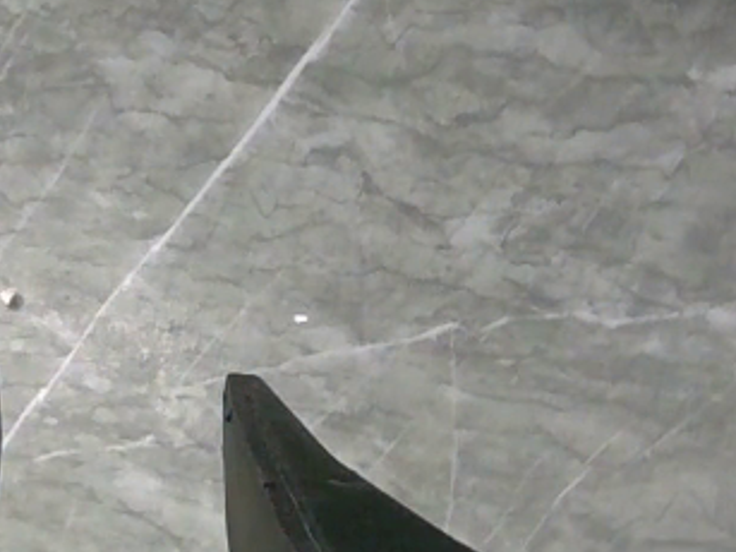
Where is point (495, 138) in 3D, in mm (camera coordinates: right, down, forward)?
(34, -39, 309)

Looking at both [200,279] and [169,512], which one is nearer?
[200,279]

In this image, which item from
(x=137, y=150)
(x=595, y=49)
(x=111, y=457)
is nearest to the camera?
(x=595, y=49)

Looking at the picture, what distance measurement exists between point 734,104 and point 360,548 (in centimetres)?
24.5

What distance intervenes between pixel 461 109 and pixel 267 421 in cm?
20.2

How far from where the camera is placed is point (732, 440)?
0.324 metres

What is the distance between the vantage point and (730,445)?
324 millimetres

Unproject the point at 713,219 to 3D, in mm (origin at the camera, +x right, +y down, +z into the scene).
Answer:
(91, -16, 309)

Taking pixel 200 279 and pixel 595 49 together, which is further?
pixel 200 279

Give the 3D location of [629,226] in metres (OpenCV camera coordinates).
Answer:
(0.070, -0.014, 0.311)

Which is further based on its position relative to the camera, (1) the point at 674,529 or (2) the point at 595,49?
(1) the point at 674,529

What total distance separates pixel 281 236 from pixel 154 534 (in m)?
0.116

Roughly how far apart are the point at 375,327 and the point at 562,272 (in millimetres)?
56

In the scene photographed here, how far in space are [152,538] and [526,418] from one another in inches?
5.18

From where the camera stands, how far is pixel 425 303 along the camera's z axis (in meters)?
0.323

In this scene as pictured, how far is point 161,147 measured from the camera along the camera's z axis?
0.319 meters

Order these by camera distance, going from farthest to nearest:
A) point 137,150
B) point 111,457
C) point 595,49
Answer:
1. point 111,457
2. point 137,150
3. point 595,49

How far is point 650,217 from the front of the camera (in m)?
0.310

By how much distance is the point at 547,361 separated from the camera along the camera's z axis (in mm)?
324

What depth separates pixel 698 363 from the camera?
1.048 ft

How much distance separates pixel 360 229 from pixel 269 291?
1.37 inches

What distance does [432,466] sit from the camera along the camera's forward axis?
1.102 ft

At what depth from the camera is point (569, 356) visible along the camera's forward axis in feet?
1.060
